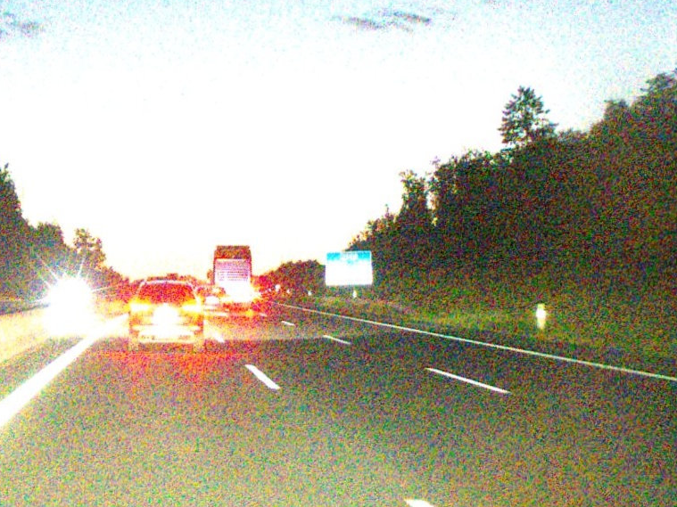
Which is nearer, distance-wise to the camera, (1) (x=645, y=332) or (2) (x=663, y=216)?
(1) (x=645, y=332)

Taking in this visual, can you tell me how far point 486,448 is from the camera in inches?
567

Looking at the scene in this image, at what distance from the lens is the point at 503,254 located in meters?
75.3

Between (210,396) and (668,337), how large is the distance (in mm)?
21611

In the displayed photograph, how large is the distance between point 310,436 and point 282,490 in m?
4.15

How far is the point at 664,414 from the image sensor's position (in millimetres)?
18761

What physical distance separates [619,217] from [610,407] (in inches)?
1553

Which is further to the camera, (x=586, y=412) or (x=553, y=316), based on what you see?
(x=553, y=316)

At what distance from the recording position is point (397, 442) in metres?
14.8

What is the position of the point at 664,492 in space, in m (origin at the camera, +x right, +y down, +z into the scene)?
(2.51, 1.76, 11.47)

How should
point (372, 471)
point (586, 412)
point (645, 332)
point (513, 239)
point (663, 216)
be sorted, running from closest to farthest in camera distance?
point (372, 471)
point (586, 412)
point (645, 332)
point (663, 216)
point (513, 239)

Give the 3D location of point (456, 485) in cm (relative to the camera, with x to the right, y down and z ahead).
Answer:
(94, 179, 1179)

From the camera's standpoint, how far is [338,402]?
1962 cm

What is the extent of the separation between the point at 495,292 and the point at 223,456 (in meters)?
56.1

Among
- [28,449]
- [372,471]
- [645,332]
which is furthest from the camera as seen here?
[645,332]

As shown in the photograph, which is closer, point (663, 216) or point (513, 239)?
point (663, 216)

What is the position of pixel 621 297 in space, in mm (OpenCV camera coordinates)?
(9761, 1477, 51503)

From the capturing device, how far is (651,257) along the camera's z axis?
174 ft

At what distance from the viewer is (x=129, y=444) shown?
1384cm

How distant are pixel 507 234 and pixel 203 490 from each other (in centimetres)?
7058

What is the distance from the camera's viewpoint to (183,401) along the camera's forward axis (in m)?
19.0

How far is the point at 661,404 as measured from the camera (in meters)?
20.7

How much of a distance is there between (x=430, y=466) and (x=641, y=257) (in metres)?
40.7
